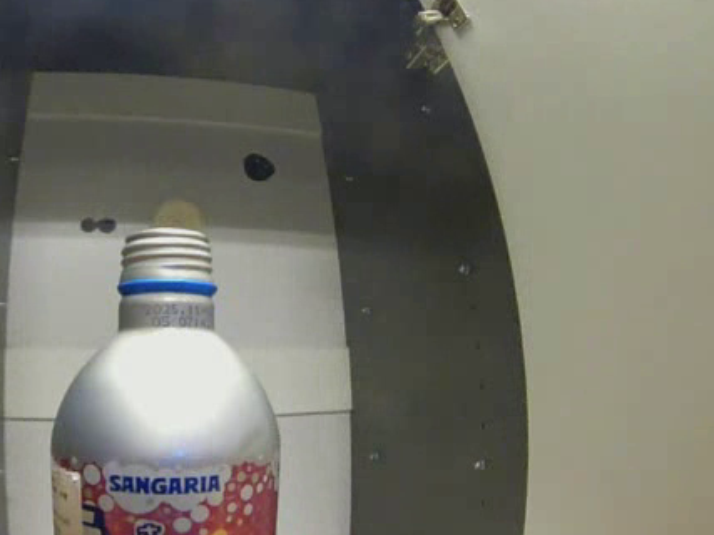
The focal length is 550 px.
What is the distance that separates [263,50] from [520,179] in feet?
1.119

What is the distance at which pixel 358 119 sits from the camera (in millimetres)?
543

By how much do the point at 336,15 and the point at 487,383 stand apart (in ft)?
1.278

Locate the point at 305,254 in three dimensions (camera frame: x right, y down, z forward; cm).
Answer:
(-5.5, -1.5, 56.8)

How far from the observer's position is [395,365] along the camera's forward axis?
463 millimetres

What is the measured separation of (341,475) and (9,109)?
513mm

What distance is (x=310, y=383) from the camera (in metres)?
0.523

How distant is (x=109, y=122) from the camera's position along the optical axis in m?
0.512

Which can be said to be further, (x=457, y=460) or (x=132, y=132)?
(x=132, y=132)

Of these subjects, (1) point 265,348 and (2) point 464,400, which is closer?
(2) point 464,400

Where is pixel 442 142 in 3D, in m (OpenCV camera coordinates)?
(0.072, -0.110, 0.413)

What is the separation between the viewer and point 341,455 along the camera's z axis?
517 millimetres

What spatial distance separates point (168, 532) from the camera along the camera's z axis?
9.6 cm

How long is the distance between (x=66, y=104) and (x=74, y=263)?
8.36 inches

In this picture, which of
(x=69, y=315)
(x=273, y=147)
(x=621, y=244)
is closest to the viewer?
(x=621, y=244)

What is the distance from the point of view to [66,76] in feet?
1.652

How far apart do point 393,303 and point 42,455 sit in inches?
13.69

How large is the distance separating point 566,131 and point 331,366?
35.3cm

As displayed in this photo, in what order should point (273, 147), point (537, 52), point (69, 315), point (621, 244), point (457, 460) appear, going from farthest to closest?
point (273, 147), point (69, 315), point (457, 460), point (537, 52), point (621, 244)

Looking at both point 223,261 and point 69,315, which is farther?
point 223,261

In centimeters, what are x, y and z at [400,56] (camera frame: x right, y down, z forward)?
(5.3, -21.7, 45.9)

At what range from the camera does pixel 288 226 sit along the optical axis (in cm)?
57.0

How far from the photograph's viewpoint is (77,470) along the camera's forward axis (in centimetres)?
9.8
